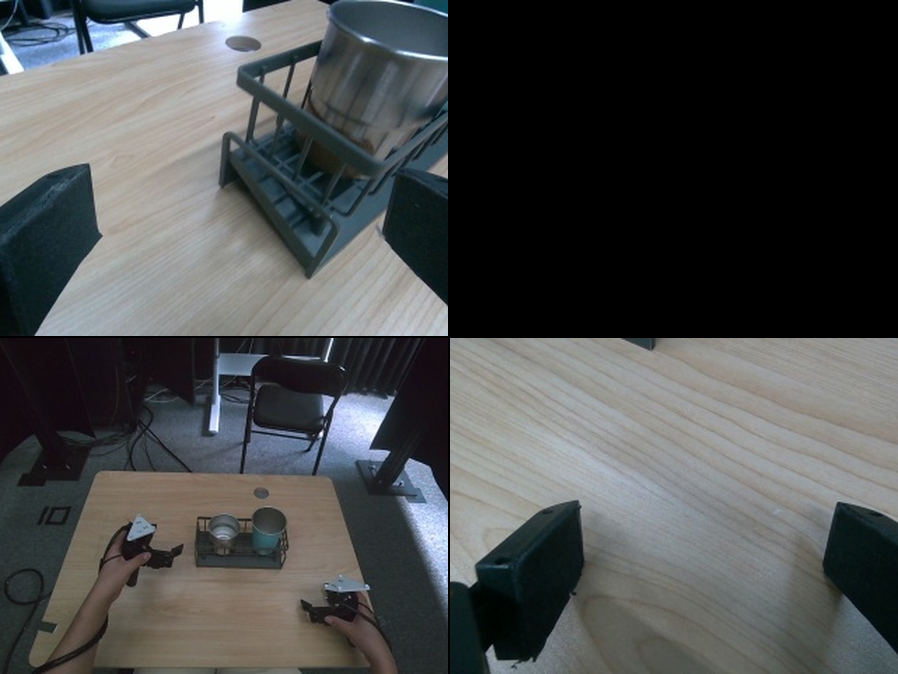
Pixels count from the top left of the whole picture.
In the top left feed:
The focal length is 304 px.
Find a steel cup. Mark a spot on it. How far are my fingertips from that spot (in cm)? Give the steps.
Where the fingertips would meet: at (239, 185), depth: about 11.2 cm
Steel cup: at (392, 77), depth: about 13.7 cm
Ahead = object depth - fingertip depth = 13.7 - 11.2 = 2.5 cm
Right of the fingertips: about 7.3 cm
Down from the fingertips: about -4.8 cm
Straight-line distance = sqrt(ahead^2 + right^2 + down^2) = sqrt(2.5^2 + 7.3^2 + (-4.8)^2) = 9.1 cm
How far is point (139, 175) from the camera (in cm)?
24.5
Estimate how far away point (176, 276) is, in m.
0.189
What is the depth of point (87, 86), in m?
0.329
